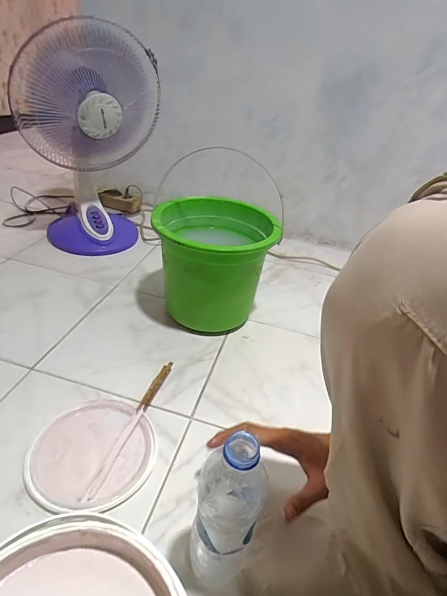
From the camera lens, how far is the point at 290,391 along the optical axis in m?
0.683

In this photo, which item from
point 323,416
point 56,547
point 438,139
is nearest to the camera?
point 56,547

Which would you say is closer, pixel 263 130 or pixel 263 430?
pixel 263 430

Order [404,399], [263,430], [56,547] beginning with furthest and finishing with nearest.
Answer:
[263,430] > [56,547] > [404,399]

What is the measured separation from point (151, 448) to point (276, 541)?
217 mm

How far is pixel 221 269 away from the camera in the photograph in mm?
691

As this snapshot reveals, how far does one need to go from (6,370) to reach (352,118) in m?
1.068

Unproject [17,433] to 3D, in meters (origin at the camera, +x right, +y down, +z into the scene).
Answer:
(-0.306, 0.202, 0.555)

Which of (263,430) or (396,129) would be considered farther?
(396,129)

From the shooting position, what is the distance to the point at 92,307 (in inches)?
32.48

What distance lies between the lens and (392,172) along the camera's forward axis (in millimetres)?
1096

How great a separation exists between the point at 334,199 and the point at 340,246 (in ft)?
0.548

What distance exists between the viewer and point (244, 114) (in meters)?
1.223

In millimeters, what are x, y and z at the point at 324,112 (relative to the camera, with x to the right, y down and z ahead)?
(291, -533, 1070)

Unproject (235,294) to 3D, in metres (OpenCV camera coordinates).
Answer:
(0.024, -0.007, 0.755)

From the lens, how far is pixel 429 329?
0.159 meters

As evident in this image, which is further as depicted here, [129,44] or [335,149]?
[335,149]

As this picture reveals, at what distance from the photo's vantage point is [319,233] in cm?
124.3

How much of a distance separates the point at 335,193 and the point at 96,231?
735 millimetres

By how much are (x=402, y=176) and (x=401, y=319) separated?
1087mm

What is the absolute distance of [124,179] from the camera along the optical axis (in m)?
1.317

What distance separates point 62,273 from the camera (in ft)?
3.097

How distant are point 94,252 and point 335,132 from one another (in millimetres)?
768
